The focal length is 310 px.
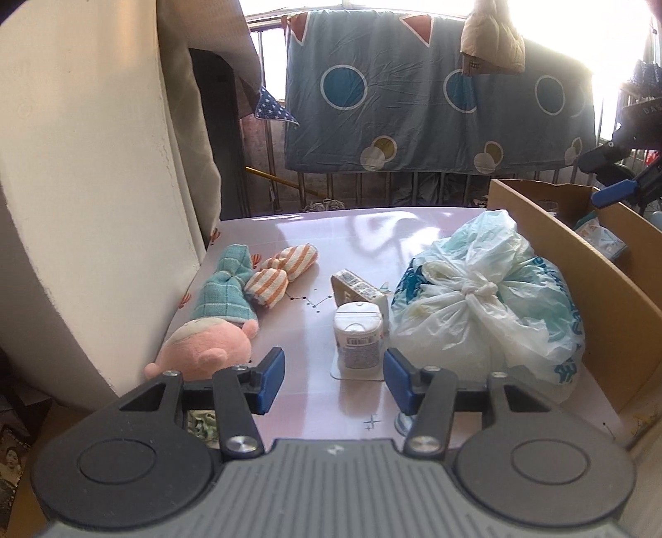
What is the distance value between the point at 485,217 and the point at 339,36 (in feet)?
4.090

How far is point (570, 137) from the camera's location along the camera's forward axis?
116.8cm

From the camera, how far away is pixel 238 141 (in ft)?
2.611

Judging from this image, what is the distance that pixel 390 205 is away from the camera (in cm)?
160.1

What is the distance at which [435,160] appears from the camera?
4.511 ft

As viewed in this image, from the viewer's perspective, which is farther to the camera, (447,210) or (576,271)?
(447,210)

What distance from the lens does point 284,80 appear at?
1.232 metres

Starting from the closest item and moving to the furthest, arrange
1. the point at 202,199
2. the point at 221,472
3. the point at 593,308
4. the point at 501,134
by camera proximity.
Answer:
the point at 221,472
the point at 593,308
the point at 202,199
the point at 501,134

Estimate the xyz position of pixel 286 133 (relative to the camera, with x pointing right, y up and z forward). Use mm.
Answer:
(-228, 686, 1332)

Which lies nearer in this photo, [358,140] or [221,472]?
[221,472]

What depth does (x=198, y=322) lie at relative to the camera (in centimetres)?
27.7

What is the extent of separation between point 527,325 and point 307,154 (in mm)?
1354

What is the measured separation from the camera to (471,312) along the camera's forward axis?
248 millimetres

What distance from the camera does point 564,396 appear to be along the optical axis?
7.75 inches

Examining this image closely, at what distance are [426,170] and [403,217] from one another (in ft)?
3.277

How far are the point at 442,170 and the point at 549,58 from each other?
2.926ft

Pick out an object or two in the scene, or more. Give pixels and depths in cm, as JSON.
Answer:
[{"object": "small tan carton", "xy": [361, 287], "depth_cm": 32.1}, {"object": "knotted plastic bag", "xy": [480, 298], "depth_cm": 25.0}, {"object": "pink table", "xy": [372, 231], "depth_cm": 52.8}, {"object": "cardboard box", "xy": [579, 265], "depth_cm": 26.2}, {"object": "cream wall", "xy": [95, 186], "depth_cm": 23.0}, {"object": "small white jar", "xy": [358, 336], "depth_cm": 26.2}]

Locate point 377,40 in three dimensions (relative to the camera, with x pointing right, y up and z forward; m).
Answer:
(0.189, 1.060, 1.057)
